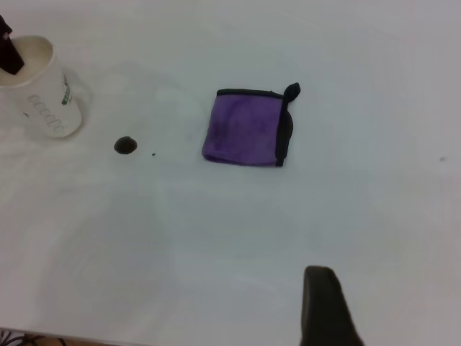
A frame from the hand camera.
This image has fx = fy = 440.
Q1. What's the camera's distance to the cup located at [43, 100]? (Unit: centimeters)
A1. It's roughly 53.8 centimeters from the lens.

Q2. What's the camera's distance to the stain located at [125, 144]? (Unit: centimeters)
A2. It's roughly 60.5 centimeters from the lens.

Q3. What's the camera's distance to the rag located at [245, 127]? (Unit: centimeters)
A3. It's roughly 59.5 centimeters from the lens.

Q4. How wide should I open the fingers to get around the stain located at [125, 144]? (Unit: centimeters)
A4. I'd say 2.8 centimeters.

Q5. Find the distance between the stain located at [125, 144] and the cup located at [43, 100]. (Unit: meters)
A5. Estimated: 0.118 meters.

